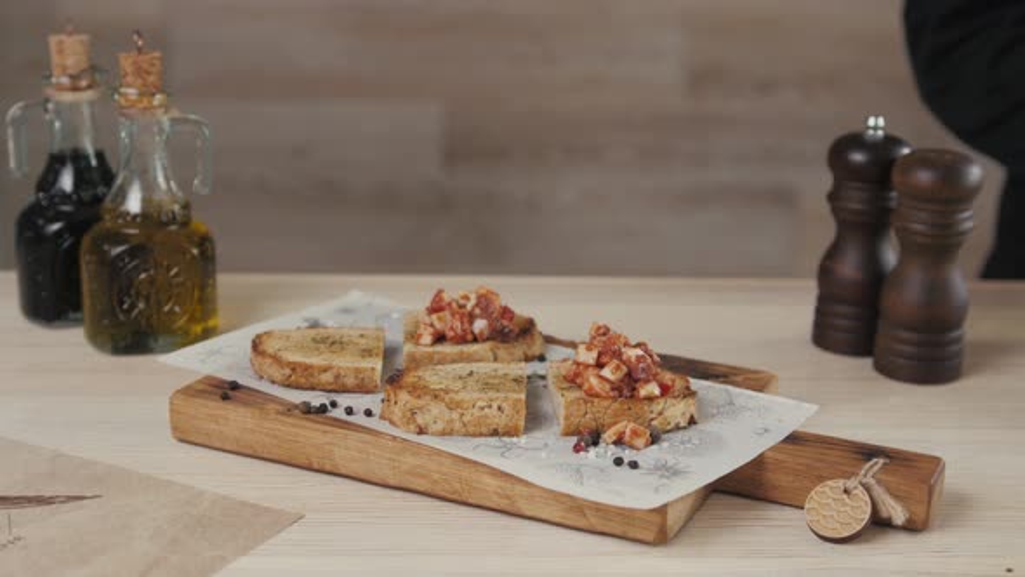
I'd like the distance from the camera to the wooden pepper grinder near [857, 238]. Roughly 53.5 inches.
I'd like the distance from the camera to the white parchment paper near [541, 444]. Roughly 44.5 inches.
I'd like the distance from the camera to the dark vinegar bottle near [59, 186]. Roughly 54.5 inches.
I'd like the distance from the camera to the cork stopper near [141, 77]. Roughly 51.1 inches.
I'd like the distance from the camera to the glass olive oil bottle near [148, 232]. Roughly 52.2 inches.
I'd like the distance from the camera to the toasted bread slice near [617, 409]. Roughly 45.1 inches.
